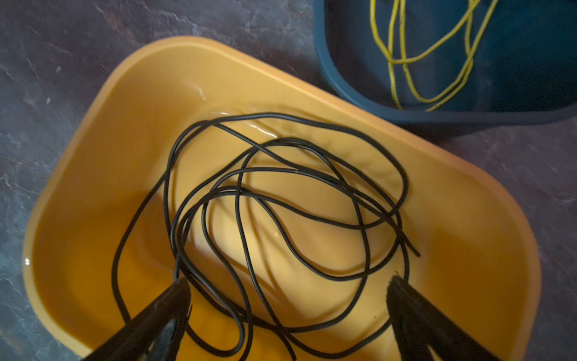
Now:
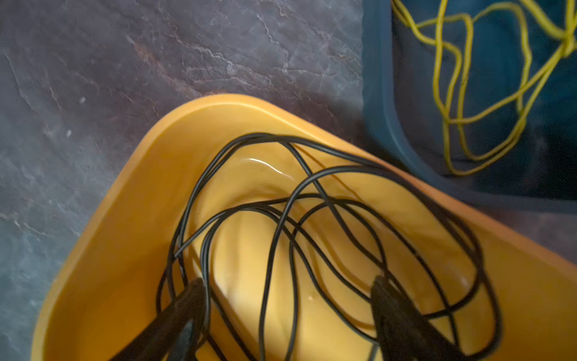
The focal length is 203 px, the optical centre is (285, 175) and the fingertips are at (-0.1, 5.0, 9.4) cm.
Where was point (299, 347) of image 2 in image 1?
[278, 284]
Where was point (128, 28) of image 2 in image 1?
out of view
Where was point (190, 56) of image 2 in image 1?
[156, 21]
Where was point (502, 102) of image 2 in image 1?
[444, 39]
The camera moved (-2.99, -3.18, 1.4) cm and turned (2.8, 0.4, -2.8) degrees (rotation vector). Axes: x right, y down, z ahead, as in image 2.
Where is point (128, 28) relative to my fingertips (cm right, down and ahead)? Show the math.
In image 1: out of view, so can't triangulate
Estimated depth ≈ 18.9 cm
Right of the camera ≈ -14.6 cm
Down from the camera ≈ -12.8 cm
Offset = (right, down, depth) − fingertips = (-14.6, -12.8, 18.9) − (-0.1, 5.0, 9.4) = (-14.5, -17.8, 9.5) cm
Between the fingers? no
